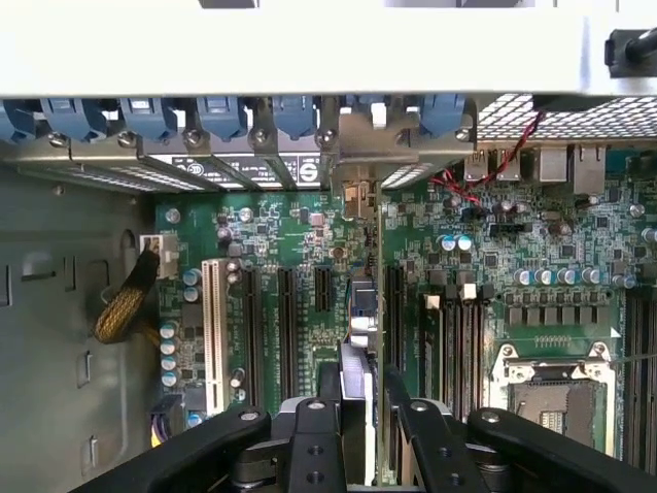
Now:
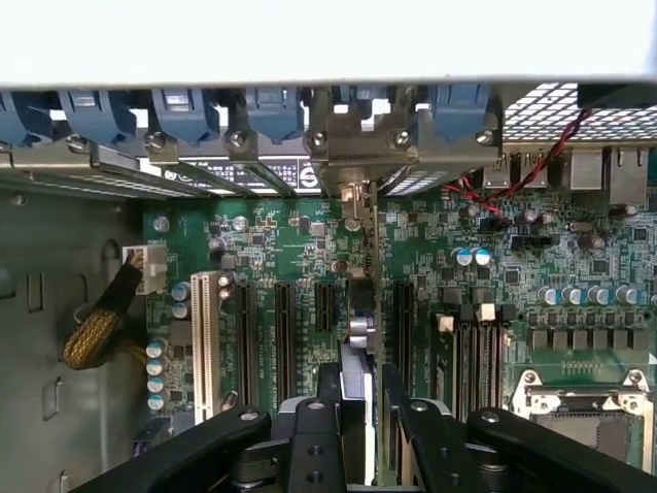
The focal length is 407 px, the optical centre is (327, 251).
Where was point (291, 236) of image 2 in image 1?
[293, 226]
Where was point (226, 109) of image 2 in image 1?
[251, 111]
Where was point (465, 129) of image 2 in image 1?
[447, 128]
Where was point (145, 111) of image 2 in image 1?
[183, 113]
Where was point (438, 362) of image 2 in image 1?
[426, 338]
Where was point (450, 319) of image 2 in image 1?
[436, 297]
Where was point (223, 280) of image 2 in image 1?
[232, 265]
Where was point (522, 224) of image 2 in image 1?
[499, 213]
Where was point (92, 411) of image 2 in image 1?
[112, 386]
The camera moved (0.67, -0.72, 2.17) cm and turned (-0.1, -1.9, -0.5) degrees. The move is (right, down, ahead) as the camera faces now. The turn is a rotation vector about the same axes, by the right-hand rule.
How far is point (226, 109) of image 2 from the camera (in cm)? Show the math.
In image 1: (251, 111)
Lens distortion: small
Without the rotation = (251, 111) rotated by (0.1, 1.9, 0.5) degrees = (266, 110)
Disparity in x = 266 - 226 = 40 px
Pixels from centre = 266 - 327 = -61 px
Depth = (focal length * move right - pixels from centre * move ahead) / disparity = (407 * 0.67 - (-61) * 2.17) / 40 = (272.69 - (-132.37)) / 40 = 405.06 / 40 = 10.1 cm
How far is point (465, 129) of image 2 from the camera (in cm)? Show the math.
In image 1: (447, 128)
Lens distortion: small
Without the rotation = (447, 128) rotated by (0.1, 1.9, 0.5) degrees = (463, 127)
Disparity in x = 463 - 465 = -2 px, too small to triangulate
Depth: about 9.0 cm
